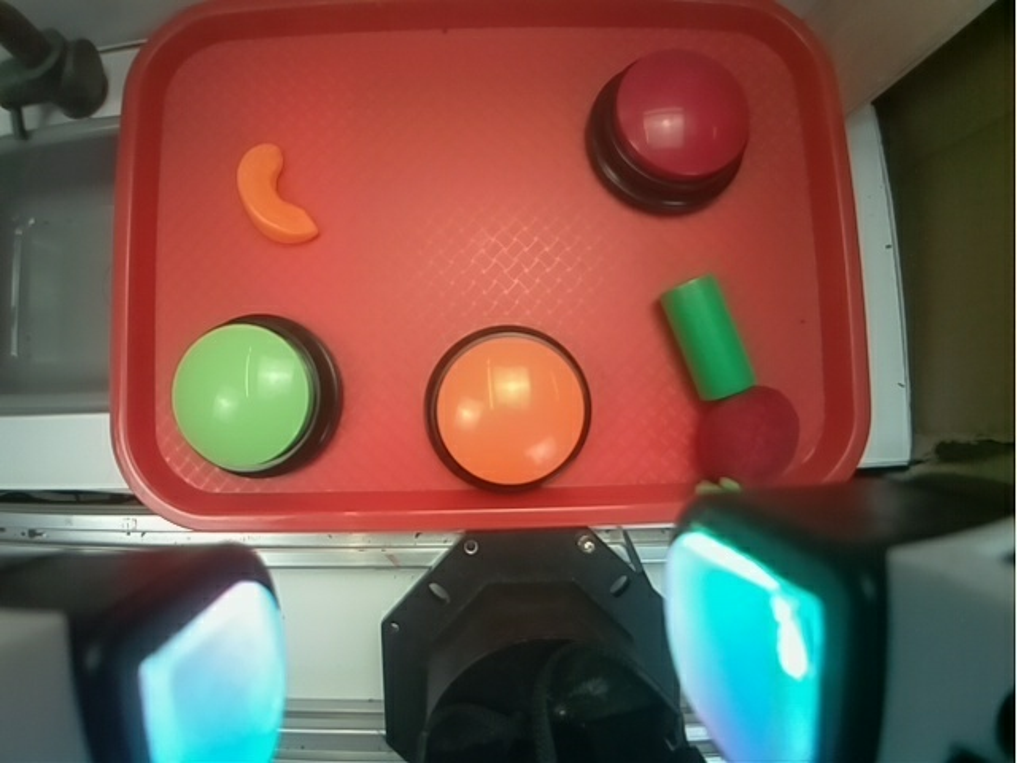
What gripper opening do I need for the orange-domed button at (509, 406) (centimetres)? roughly 8.6 centimetres
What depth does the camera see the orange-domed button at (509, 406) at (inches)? It's 10.5 inches away.
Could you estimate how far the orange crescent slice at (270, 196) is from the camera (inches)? 11.7 inches, roughly.
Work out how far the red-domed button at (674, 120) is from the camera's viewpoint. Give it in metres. Maybe 0.273 metres.
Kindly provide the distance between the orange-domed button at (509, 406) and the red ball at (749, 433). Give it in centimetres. Looks like 12.8 centimetres.
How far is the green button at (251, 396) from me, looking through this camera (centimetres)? The green button at (251, 396) sits about 27.1 centimetres away.
